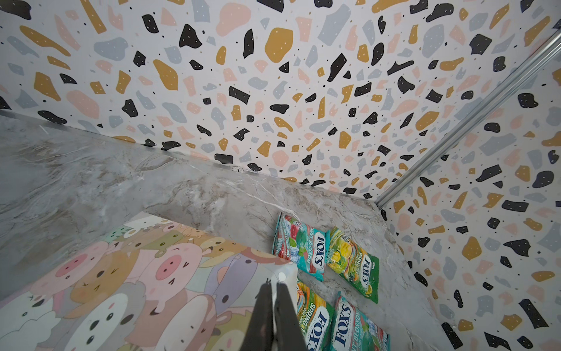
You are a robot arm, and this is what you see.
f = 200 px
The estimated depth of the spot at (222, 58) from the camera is 0.427 metres.
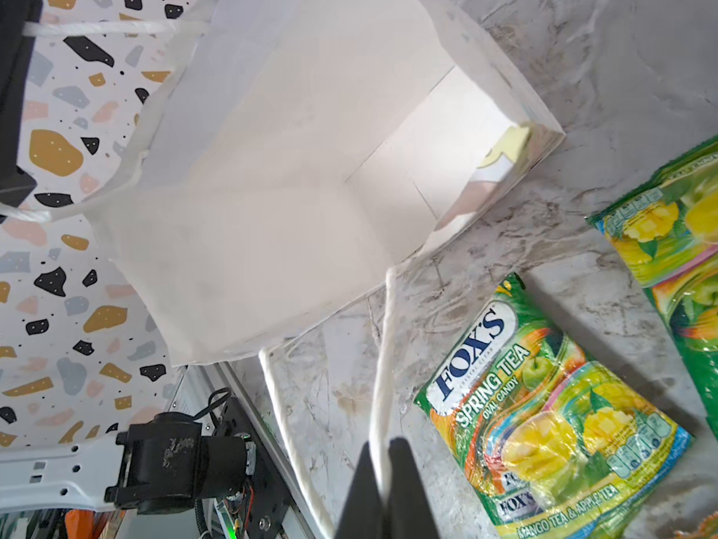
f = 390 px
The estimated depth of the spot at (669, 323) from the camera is 0.222 metres.
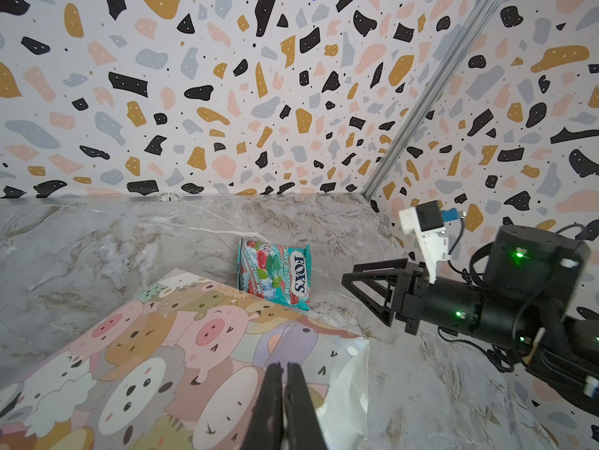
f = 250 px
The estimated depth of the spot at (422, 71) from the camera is 0.645 metres.
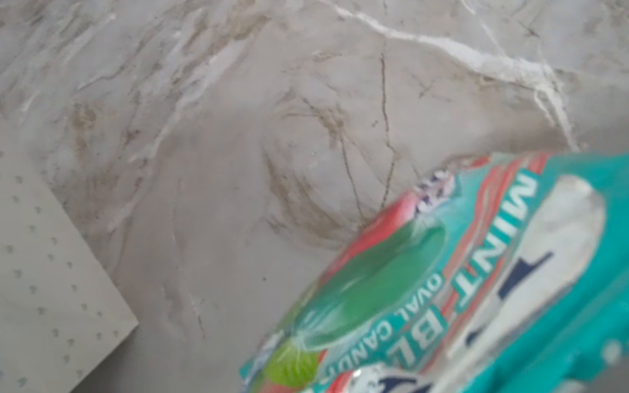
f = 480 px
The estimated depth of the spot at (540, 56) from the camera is 0.206 metres.
